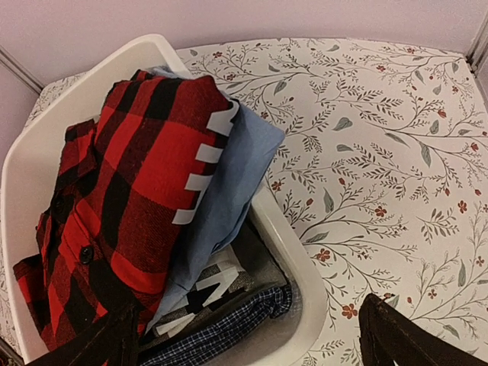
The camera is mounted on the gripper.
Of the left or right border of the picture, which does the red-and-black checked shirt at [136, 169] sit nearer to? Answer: left
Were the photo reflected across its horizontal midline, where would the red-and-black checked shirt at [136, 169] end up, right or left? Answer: left
